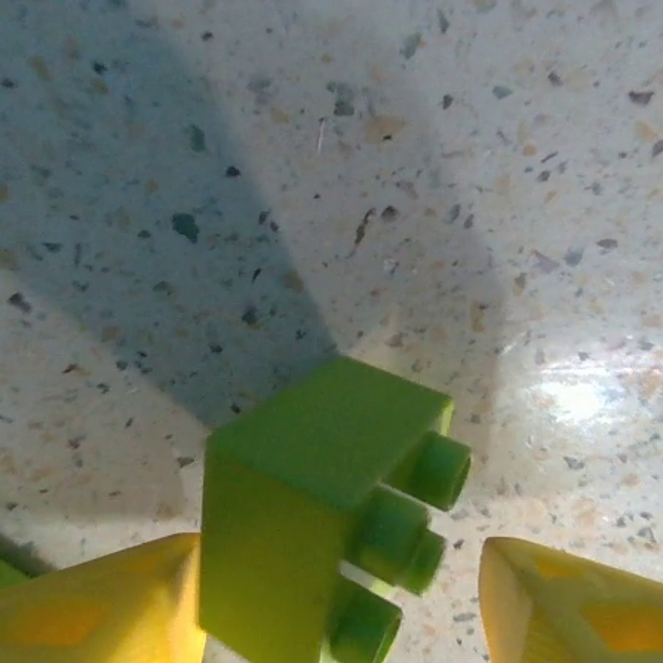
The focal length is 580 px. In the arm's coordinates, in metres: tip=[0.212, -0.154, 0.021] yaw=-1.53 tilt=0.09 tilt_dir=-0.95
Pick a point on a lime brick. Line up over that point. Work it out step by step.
Lime brick: at (307, 519)
Spot straight below the gripper: (344, 567)
Gap right in the image ≈ -0.005 m
Gap up in the image ≈ 0.022 m
Image right, in the arm's axes = (cos(yaw), sin(yaw)) = (cos(-1.53), sin(-1.53)) = (0.041, -0.999)
Image up, in the arm's axes = (-sin(yaw), cos(yaw)) = (0.999, 0.041)
Move = gap right × image right + gap up × image up = -0.005 × (0.041, -0.999) + 0.022 × (0.999, 0.041) = (0.022, 0.006) m
Target = tip + move = (0.212, -0.154) + (0.022, 0.006) = (0.234, -0.148) m
Distance to move = √(0.022² + 0.006²) = 0.023 m
Lined up before moving (within 0.02 m)? 0.023 ≥ 0.02, so no
